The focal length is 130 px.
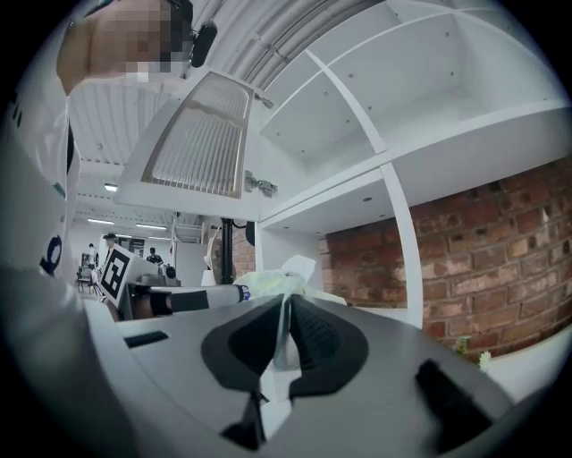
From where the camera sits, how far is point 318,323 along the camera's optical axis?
7.0cm

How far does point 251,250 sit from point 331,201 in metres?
0.889

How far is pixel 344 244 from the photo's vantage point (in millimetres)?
464

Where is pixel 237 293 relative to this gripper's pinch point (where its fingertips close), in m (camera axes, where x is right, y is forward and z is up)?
(-0.051, 0.034, -0.021)

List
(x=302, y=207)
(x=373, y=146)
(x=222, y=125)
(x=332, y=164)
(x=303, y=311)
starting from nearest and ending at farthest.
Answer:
(x=303, y=311) → (x=373, y=146) → (x=302, y=207) → (x=222, y=125) → (x=332, y=164)

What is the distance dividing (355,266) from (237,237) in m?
1.077

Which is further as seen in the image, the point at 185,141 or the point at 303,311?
the point at 185,141

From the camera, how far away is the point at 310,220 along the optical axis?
0.905 ft

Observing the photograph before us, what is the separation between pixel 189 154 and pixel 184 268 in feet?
6.898

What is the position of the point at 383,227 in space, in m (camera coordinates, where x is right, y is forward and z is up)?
(0.298, 0.368, 0.003)

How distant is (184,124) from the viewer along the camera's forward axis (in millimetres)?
236

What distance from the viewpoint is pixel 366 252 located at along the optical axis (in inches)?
15.85

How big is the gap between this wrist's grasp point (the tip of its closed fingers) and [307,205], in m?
0.146

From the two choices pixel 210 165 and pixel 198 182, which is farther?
pixel 210 165

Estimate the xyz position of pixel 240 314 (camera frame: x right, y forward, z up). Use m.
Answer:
(-0.027, 0.068, -0.049)

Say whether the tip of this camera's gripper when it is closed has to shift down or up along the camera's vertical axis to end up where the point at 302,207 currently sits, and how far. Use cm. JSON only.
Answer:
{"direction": "up", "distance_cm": 8.9}

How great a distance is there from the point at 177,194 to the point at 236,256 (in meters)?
1.080

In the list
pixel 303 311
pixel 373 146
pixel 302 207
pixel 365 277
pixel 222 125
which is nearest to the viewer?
pixel 303 311

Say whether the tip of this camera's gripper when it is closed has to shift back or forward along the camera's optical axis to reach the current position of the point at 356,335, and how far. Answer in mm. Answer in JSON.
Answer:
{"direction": "back", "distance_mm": 58}

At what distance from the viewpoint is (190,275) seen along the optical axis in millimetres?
1723

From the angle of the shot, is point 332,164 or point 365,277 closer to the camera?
point 365,277

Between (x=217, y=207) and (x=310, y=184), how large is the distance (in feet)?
1.203

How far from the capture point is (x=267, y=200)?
35.1 cm

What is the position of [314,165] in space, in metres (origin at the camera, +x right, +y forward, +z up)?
(0.107, 0.516, 0.259)

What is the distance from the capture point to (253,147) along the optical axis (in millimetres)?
360

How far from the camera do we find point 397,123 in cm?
28.0

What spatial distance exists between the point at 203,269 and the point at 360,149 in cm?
235.2
